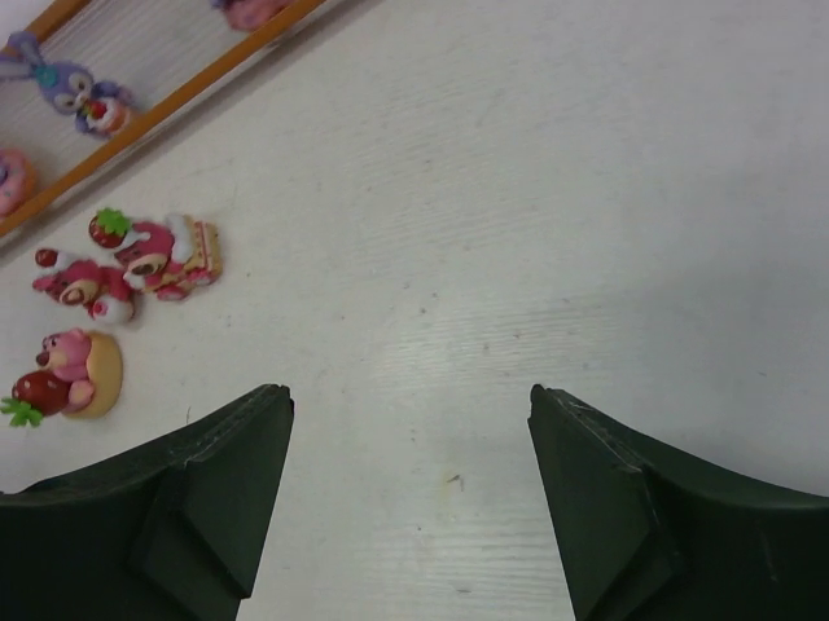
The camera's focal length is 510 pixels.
- After turning this image 90 degrees to the right, is the strawberry seen at (110, 225) in the top or bottom half?
= top
- If this photo were mirrored left to right, would the red-pink plastic figurine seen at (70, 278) end up on the left half?
= no
